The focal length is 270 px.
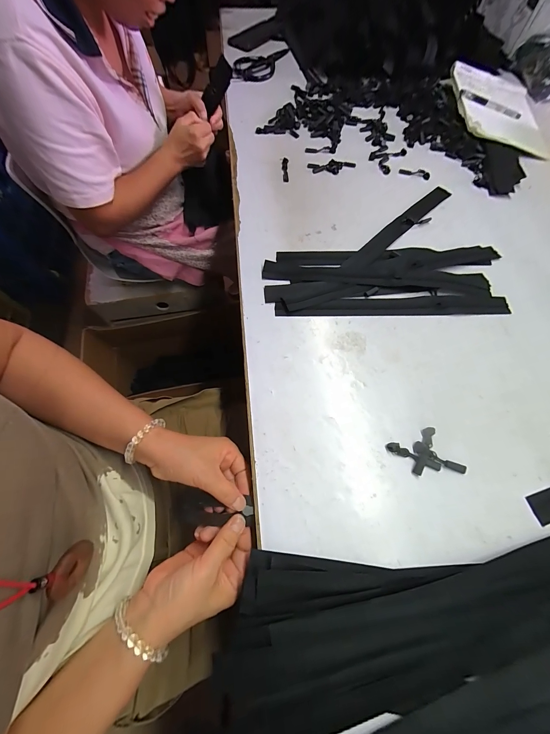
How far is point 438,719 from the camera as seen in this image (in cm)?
23.5

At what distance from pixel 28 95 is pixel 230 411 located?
0.52m

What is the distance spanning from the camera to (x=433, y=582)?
0.27m

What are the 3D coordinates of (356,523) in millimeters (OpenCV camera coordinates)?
(89, 172, 298)

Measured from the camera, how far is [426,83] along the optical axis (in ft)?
1.97

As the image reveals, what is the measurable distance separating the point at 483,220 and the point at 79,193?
70.1 cm

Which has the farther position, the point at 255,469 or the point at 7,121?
the point at 7,121

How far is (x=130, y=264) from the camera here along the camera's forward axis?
0.69m

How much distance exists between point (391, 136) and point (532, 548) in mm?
732

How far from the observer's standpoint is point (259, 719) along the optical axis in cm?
23.6

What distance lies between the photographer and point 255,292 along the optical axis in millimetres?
415

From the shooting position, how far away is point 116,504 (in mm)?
288

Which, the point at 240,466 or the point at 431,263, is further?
the point at 431,263

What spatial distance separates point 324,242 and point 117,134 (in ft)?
1.29

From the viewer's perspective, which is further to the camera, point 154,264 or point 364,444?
point 154,264

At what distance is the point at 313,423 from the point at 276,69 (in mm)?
875

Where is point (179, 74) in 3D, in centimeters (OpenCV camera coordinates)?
(-60.8, -187.3, 173.6)

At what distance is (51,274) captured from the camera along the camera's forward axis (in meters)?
1.21

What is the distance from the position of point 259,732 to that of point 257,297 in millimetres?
457

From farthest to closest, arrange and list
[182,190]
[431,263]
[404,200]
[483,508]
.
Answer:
[182,190] > [404,200] > [431,263] > [483,508]

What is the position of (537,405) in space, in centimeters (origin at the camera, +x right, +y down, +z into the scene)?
(34.4, 5.0, 35.6)

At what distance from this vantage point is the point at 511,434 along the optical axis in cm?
33.9

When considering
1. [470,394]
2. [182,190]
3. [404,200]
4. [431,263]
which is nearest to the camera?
[470,394]
